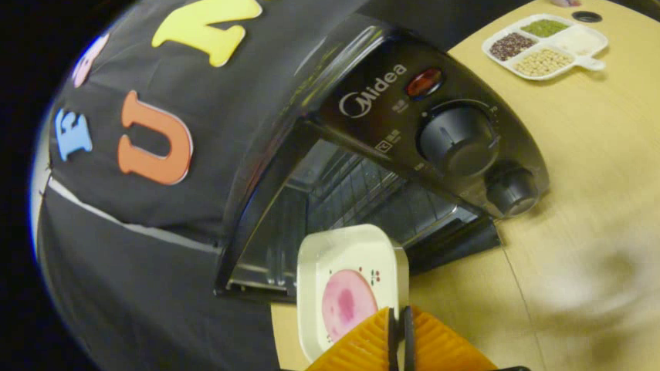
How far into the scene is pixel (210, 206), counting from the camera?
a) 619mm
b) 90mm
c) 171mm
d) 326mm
a) 619mm
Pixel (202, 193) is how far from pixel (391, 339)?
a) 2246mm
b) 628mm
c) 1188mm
b) 628mm
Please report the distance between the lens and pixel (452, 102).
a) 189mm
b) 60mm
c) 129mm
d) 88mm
d) 88mm
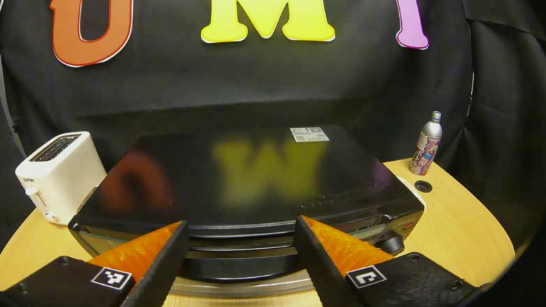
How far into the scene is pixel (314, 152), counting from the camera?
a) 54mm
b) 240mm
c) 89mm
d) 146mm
b) 240mm
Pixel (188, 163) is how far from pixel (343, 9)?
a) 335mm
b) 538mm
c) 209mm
b) 538mm
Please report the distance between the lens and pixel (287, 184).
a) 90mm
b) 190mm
b) 190mm
